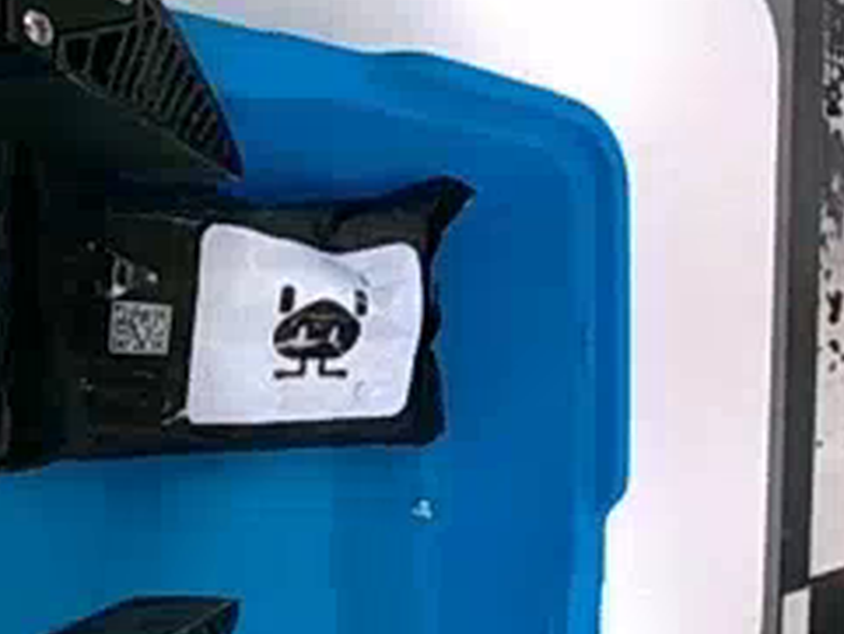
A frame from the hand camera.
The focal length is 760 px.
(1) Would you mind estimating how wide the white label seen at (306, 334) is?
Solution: The width across the white label seen at (306, 334) works out to 6.2 cm.
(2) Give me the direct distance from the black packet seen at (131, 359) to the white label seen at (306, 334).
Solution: From the black packet seen at (131, 359) to the white label seen at (306, 334) it is 4.4 cm.
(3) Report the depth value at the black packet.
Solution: The camera sees the black packet at a depth of 18.7 cm.
